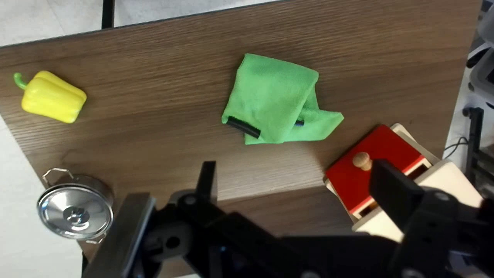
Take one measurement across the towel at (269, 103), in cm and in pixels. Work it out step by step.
Physical size ≈ 14.6 cm
Edge pixels: (232, 91), (336, 126)
Size in pixels = sqrt((336 - 232)^2 + (126 - 91)^2) = 110 px
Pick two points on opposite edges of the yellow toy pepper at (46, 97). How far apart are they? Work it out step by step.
Physical size ≈ 5.0 cm
Edge pixels: (42, 115), (53, 74)
Size in pixels = sqrt((53 - 42)^2 + (115 - 74)^2) = 42 px
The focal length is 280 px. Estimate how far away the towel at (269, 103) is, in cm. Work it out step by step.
Distance = focal length * physical size / size in pixels = 280 * 14.6 / 110 = 37.2 cm
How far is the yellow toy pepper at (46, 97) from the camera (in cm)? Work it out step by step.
Distance = focal length * physical size / size in pixels = 280 * 5.0 / 42 = 33.3 cm
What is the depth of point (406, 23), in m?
0.364
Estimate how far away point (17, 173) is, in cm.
119.4
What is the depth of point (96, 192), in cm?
41.7
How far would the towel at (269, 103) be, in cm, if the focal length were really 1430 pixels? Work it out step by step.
Distance = focal length * physical size / size in pixels = 1430 * 14.6 / 110 = 189.8 cm
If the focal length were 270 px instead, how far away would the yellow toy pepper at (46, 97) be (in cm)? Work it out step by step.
Distance = focal length * physical size / size in pixels = 270 * 5.0 / 42 = 32.1 cm
